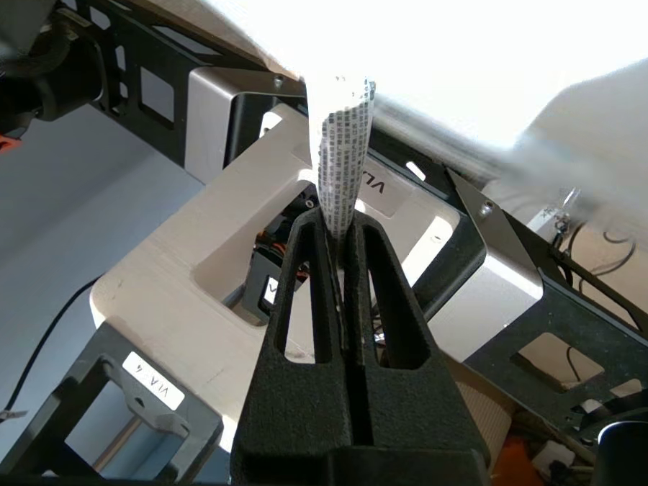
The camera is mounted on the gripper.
depth at the spot at pixel column 600, row 338	15 inches
depth difference (the spot at pixel column 96, row 96 farther than the spot at pixel column 438, row 282)	4 inches
lens-to-spot at pixel column 105, row 247 distance	40 inches
depth to the spot at pixel column 99, row 299	11 inches
